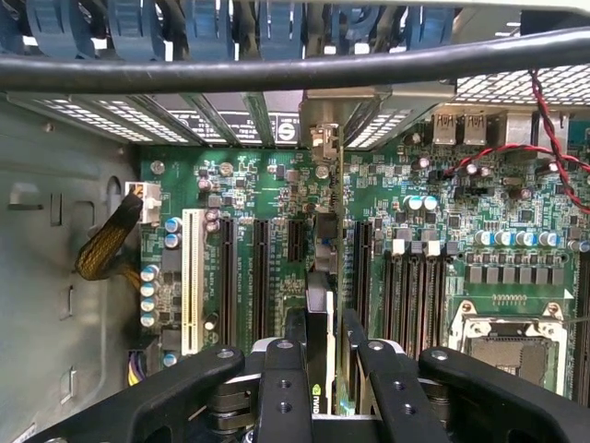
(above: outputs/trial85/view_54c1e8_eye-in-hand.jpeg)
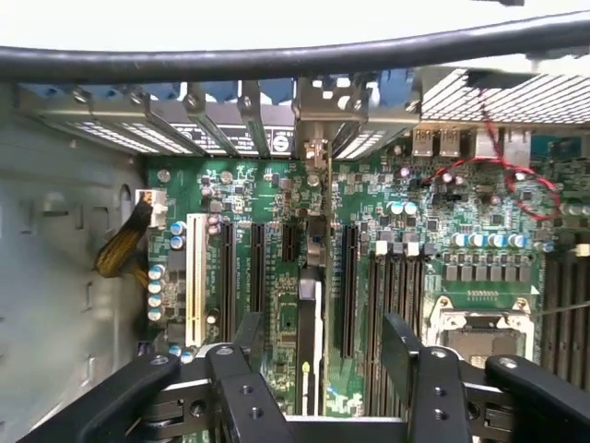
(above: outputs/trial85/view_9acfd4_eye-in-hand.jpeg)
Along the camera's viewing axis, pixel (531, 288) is 9.9 in out.
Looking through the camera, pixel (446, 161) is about 9.7 in away.
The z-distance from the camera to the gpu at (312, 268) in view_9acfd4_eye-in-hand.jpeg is 7.3 in.
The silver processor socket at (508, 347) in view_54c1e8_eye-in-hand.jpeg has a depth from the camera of 8.9 in.
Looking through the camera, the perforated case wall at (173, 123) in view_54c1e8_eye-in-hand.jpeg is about 6.5 in away.
